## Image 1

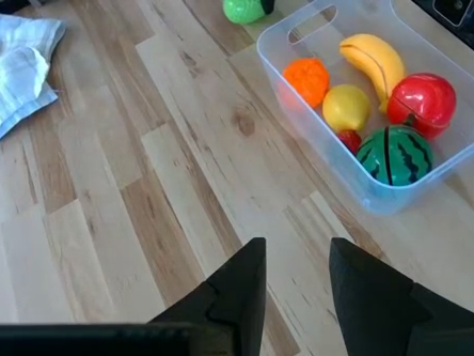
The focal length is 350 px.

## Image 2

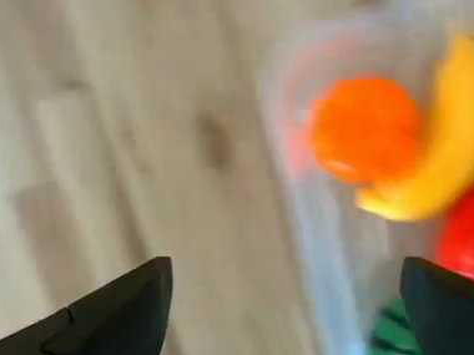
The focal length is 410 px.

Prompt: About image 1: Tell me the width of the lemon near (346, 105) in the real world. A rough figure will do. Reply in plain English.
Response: About 46 mm across.

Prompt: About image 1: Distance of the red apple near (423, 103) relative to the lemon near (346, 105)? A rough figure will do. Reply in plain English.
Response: It comes to 65 mm.

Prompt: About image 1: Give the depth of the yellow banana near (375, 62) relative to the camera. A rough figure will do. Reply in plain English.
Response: 330 mm.

